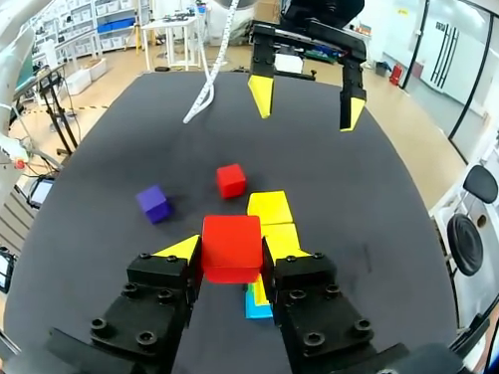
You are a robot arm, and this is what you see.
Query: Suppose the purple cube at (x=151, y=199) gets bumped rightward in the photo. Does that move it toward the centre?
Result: yes
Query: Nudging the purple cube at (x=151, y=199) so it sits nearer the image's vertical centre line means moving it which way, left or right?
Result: right
